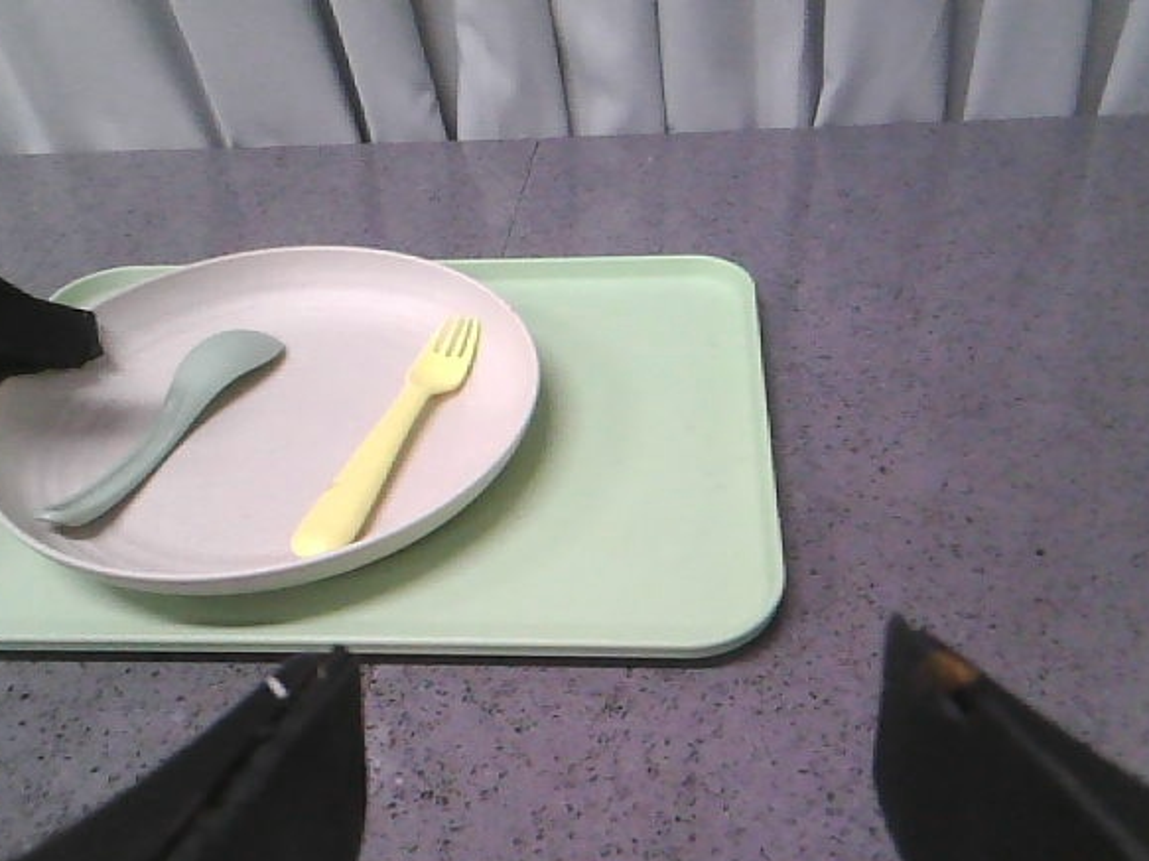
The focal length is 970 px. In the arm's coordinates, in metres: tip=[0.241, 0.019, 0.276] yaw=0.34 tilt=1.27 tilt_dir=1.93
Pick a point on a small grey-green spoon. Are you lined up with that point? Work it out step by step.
Small grey-green spoon: at (227, 355)
Spot straight below the gripper: below the image
Error right in the image ≈ -0.189 m
Error up in the image ≈ 0.319 m
Image right, in the arm's axes = (cos(yaw), sin(yaw)) = (cos(0.34), sin(0.34)) = (0.943, 0.333)
Image up, in the arm's axes = (-sin(yaw), cos(yaw)) = (-0.333, 0.943)
Move = error right × image right + error up × image up = -0.189 × (0.943, 0.333) + 0.319 × (-0.333, 0.943) = (-0.284, 0.238) m
Target = tip + move = (0.241, 0.019) + (-0.284, 0.238) = (-0.043, 0.257) m
Distance to move = √((-0.284)² + 0.238²) = 0.371 m
Lined up (within 0.02 m)? 0.371 ≥ 0.02, so no
